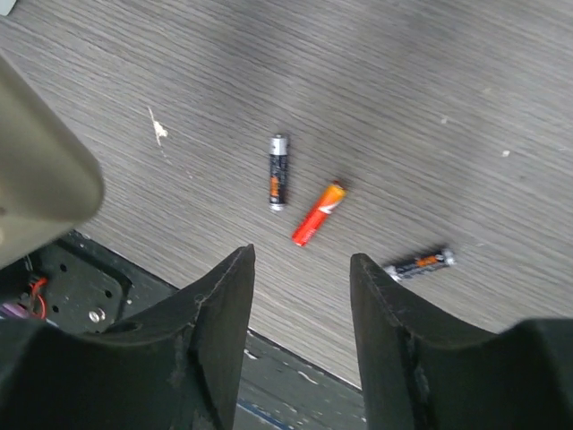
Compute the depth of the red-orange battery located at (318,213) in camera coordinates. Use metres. Around 0.217 metres.
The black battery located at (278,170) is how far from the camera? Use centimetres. Its depth is about 21.7 centimetres.
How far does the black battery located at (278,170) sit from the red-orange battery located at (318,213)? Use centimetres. Straight line: 3.3 centimetres.
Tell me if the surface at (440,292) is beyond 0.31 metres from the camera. no
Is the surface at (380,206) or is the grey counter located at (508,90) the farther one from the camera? The surface at (380,206).
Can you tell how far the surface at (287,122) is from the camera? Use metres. It's 0.216 metres away.
